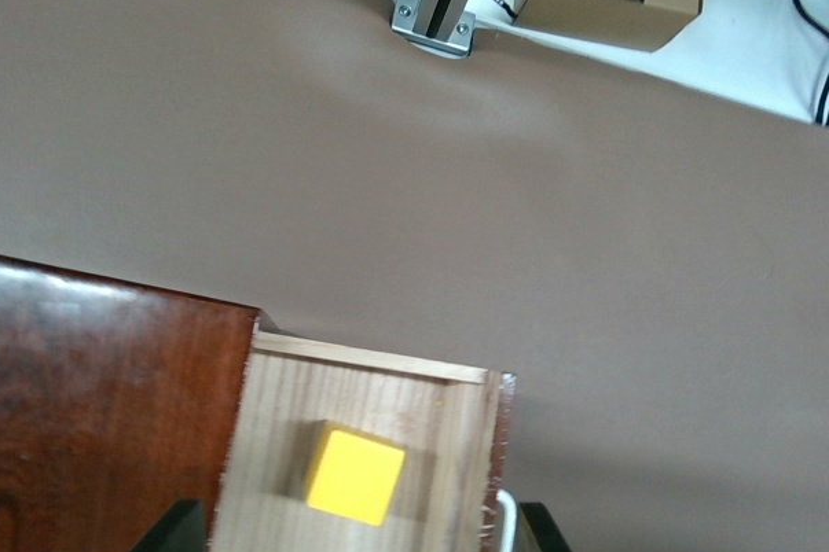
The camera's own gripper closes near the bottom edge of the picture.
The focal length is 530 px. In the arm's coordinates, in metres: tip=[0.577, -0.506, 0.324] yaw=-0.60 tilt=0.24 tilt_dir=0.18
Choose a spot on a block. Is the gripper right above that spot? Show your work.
Block: at (355, 474)
Spot straight below the gripper: (332, 452)
Offset right in the picture ≈ 0.015 m
Offset up in the picture ≈ -0.014 m
Picture right, in the arm's axes = (cos(yaw), sin(yaw)) = (cos(-0.60), sin(-0.60)) = (0.825, -0.565)
Picture up, in the arm's axes = (-sin(yaw), cos(yaw)) = (0.565, 0.825)
Move = offset right * picture right + offset up * picture up = 0.015 * (0.825, -0.565) + (-0.014) * (0.565, 0.825) = (0.004, -0.020) m
New position = tip + move = (0.577, -0.506) + (0.004, -0.020) = (0.581, -0.526) m
Length of the move = sqrt(0.004^2 + (-0.020)^2) = 0.02040 m
Lined up (within 0.02 m)? 0.02040 >= 0.02, so no
